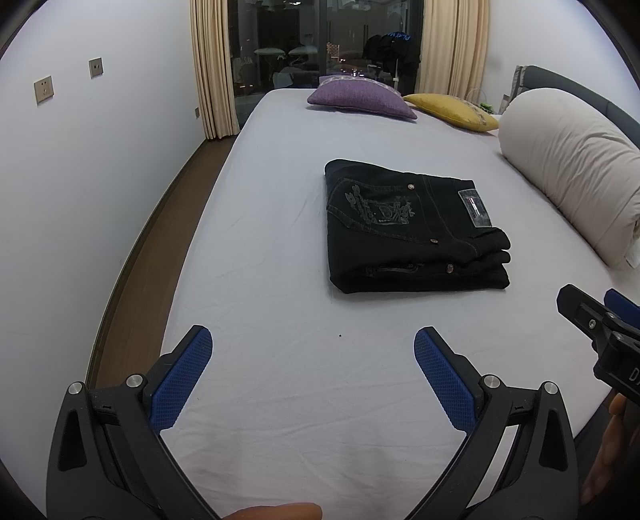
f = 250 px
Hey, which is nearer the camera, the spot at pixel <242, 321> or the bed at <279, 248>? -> Looks like the spot at pixel <242, 321>.
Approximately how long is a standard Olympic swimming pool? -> A standard Olympic swimming pool is 50 metres long.
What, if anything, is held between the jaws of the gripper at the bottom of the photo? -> The gripper is not holding anything; its jaws are open and empty.
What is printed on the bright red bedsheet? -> The bedsheet is not red; it is white and appears plain.
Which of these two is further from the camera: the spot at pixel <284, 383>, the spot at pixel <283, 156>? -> That would be the spot at pixel <283, 156>.
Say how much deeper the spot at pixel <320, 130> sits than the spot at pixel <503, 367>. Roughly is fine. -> Around 19 inches deeper.
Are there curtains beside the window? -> Yes, there are.
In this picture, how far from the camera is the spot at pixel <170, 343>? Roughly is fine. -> That's 9 inches.
